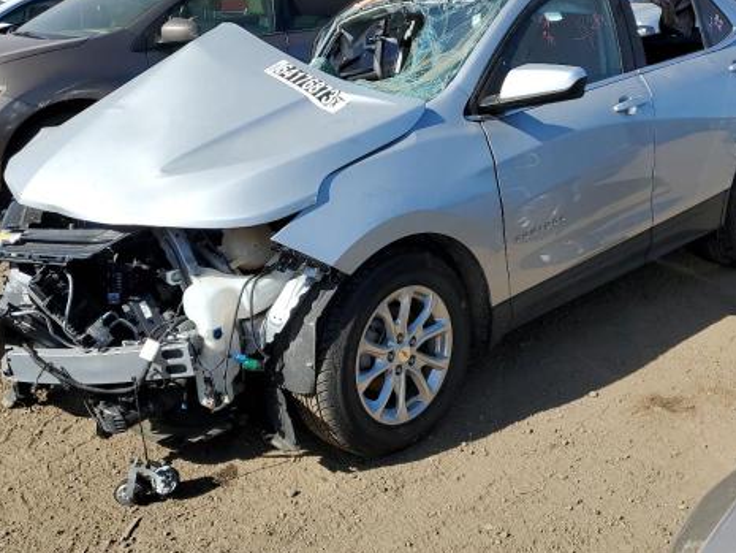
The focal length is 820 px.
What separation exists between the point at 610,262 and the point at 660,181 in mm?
513

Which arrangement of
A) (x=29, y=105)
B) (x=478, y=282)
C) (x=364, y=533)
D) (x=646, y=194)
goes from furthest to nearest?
(x=29, y=105)
(x=646, y=194)
(x=478, y=282)
(x=364, y=533)

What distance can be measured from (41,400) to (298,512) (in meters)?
1.44

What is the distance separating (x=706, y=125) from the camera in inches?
168

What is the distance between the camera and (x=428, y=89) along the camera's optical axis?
11.0ft

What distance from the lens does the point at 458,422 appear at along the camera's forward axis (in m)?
3.44

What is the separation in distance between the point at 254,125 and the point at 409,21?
130 cm

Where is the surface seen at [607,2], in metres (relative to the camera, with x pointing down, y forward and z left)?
(-1.35, 3.97, -1.17)

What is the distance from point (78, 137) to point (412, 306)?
1493 millimetres

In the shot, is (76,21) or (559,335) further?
(76,21)

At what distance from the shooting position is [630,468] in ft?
10.2

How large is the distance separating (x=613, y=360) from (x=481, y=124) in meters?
1.39

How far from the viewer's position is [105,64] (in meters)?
5.97

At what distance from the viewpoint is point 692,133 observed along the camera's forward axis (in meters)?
4.17

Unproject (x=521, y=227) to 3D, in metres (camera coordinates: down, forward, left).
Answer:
(-0.20, 3.37, -0.63)

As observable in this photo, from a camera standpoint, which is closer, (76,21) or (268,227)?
(268,227)

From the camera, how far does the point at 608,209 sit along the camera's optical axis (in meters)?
3.76

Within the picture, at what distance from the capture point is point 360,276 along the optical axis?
294cm

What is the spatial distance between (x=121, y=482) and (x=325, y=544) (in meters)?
0.86

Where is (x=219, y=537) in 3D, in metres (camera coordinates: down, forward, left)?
(0.87, 2.81, 0.50)

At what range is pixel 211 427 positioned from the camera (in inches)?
123

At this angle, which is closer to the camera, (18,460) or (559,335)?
(18,460)

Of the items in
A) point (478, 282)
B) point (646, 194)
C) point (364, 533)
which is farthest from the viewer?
point (646, 194)
